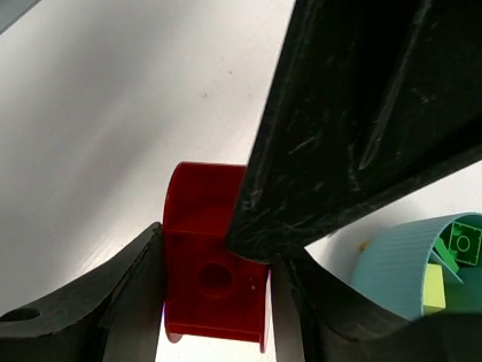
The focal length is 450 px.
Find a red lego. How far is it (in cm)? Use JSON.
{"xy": [216, 292], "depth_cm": 13.7}
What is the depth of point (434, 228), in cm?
34.0
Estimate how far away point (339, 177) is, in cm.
10.0
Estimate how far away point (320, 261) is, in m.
0.391
